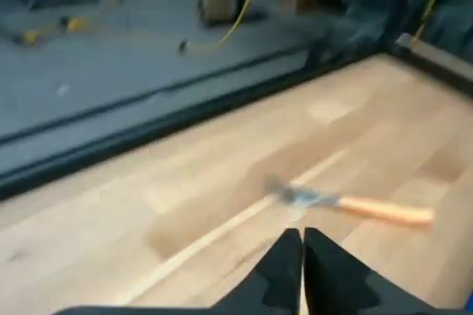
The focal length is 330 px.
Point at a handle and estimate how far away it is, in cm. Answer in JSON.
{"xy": [410, 215], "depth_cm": 38.3}
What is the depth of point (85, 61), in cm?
202.8
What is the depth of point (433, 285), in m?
0.334
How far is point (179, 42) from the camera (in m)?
2.439
